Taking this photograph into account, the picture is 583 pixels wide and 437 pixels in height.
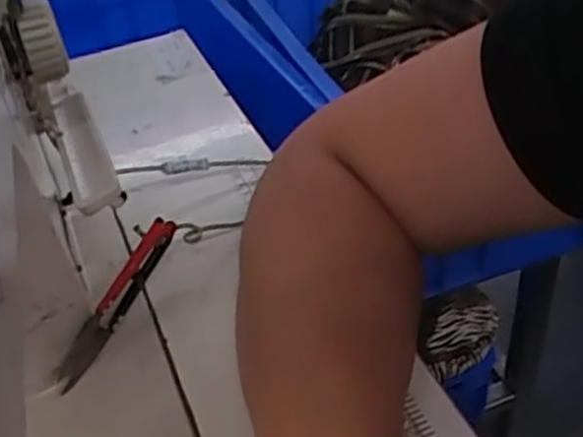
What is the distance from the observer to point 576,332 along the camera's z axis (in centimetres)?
104.8

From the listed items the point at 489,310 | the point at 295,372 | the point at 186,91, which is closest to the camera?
the point at 295,372

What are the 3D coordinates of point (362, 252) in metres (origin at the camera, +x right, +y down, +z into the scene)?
(0.031, 0.015, 0.315)

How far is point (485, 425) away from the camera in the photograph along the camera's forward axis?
41.13 inches

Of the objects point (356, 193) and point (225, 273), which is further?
point (225, 273)

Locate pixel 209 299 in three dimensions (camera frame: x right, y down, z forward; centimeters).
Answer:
(-4.5, 4.4, 39.8)

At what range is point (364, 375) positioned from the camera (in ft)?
0.94

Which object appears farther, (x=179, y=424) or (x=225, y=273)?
(x=225, y=273)

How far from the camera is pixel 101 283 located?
0.41 meters

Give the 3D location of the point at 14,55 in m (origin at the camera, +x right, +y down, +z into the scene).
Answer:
(-0.136, -0.080, 0.354)

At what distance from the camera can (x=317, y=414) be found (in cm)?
27.5

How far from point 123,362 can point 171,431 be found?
5.0 cm

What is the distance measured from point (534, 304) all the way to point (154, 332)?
26.01 inches

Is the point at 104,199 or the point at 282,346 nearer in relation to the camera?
the point at 282,346

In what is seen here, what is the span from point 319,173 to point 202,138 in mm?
389

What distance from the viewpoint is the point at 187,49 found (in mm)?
585

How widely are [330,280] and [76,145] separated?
18.0 centimetres

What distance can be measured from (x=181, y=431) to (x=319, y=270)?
0.10m

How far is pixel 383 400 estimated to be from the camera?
0.28 metres

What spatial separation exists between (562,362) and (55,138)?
2.844 ft

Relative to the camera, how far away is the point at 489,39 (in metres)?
0.32

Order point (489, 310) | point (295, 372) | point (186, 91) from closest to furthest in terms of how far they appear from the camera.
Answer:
point (295, 372) < point (186, 91) < point (489, 310)

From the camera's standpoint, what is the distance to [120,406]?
1.136 feet
